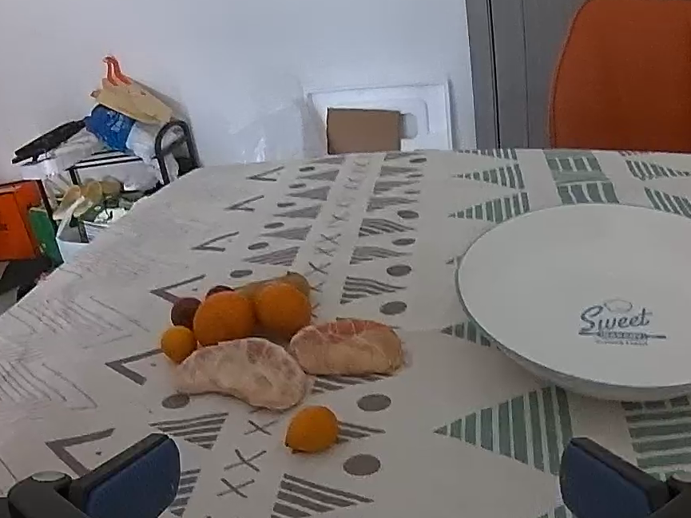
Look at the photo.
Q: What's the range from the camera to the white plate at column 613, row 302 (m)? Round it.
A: around 0.37 m
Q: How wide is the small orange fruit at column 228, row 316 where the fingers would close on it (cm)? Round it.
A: around 4 cm
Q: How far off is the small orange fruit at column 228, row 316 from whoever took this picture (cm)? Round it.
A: around 38 cm
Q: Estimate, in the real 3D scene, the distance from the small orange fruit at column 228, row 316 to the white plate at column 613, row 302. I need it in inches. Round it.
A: around 10 in
